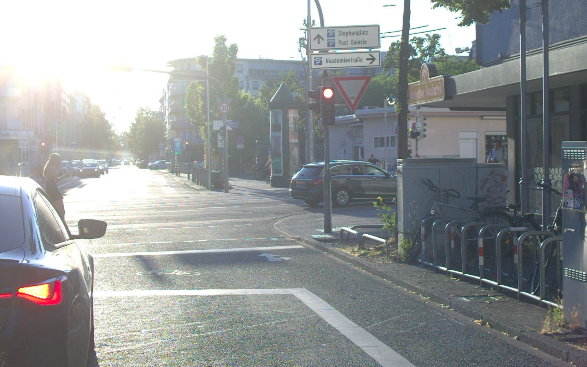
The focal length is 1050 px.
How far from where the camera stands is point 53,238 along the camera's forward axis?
5.82 metres

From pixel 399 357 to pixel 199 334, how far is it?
1994 millimetres

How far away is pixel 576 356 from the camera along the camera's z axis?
26.8ft

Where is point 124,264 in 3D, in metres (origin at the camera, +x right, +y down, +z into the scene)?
(-2.52, 1.26, 15.80)

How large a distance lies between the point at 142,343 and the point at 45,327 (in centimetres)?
424

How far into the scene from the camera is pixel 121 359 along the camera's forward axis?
8254 millimetres

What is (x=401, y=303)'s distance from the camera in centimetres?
1164

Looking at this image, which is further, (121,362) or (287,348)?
(287,348)

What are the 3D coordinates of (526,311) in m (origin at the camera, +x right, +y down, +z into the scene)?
(2.34, 1.30, 10.40)

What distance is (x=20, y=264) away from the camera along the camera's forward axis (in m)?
4.98

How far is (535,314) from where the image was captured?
1024 centimetres

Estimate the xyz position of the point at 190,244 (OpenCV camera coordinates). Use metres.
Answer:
(-1.92, 1.21, 19.83)

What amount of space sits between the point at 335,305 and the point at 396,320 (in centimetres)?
114

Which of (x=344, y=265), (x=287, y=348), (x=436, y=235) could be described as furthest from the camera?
(x=344, y=265)

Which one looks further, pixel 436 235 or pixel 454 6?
pixel 454 6

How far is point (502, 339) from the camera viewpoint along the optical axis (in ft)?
30.4

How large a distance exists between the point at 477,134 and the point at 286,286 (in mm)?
46424

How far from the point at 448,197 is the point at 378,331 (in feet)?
19.3

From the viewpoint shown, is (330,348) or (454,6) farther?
(454,6)

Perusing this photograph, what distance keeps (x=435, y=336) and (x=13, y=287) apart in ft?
17.9

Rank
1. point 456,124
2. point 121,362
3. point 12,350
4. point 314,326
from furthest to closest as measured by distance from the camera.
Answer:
point 456,124 → point 314,326 → point 121,362 → point 12,350

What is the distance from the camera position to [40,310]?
190 inches

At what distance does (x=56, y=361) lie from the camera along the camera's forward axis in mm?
4802
